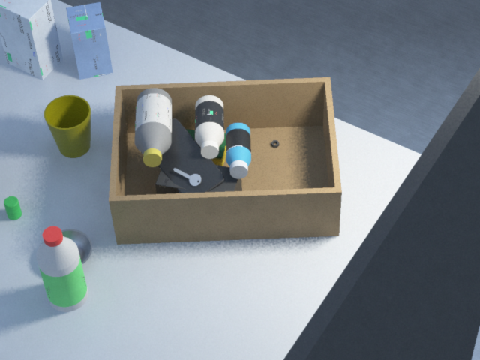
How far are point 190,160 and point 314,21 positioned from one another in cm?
168.1

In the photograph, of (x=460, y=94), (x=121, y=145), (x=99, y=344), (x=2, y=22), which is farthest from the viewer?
(x=460, y=94)

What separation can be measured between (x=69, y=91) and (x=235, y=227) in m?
0.481

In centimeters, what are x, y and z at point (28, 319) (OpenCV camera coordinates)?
(-34.4, 22.8, 190.4)

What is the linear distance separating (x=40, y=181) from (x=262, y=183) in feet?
1.304

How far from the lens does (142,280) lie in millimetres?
1946

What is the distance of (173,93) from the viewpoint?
206.9 cm

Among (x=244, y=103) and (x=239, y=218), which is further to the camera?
(x=244, y=103)

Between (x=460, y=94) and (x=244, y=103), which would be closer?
(x=244, y=103)

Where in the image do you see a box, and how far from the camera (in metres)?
(89, 40), 2.172 metres

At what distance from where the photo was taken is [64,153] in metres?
2.111

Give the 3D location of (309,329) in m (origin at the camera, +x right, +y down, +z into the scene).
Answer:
(0.076, 0.164, 1.279)

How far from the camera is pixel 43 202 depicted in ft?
6.746

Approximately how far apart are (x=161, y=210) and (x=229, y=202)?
114 mm

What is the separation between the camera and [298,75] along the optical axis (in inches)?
135.25

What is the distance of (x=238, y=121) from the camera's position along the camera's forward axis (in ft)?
6.994

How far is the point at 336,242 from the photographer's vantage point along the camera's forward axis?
6.504 feet

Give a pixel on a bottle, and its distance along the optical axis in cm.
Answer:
(238, 149), 196.0 cm

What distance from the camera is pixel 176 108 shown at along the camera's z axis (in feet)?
6.888
